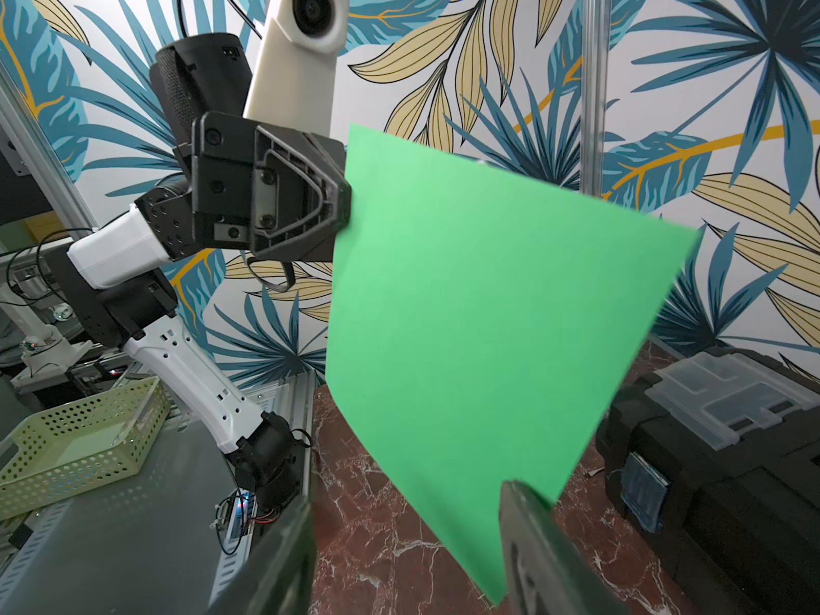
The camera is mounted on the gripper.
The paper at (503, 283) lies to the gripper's right.
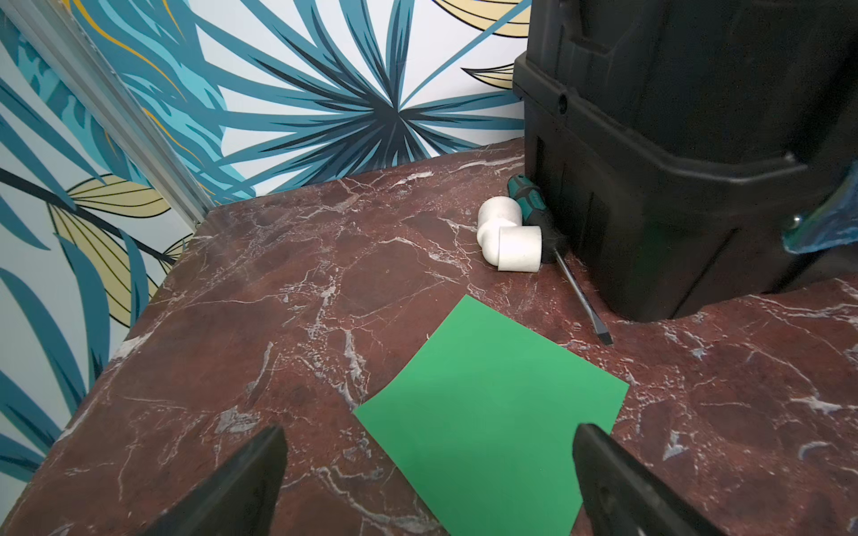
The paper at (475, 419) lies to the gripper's right.
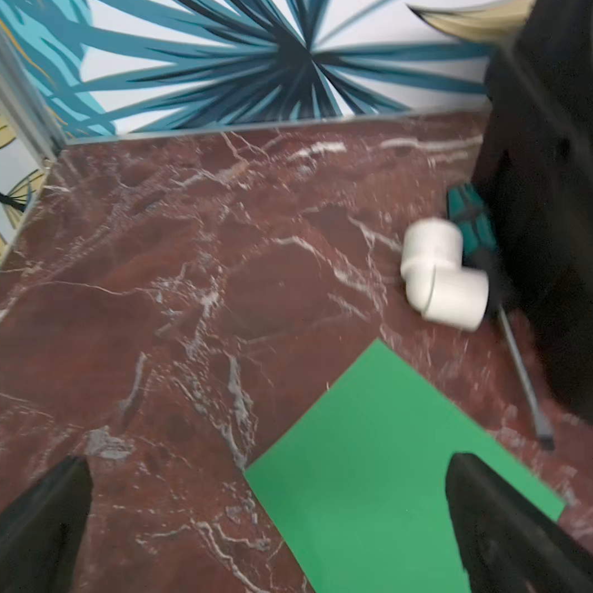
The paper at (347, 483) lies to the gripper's right.
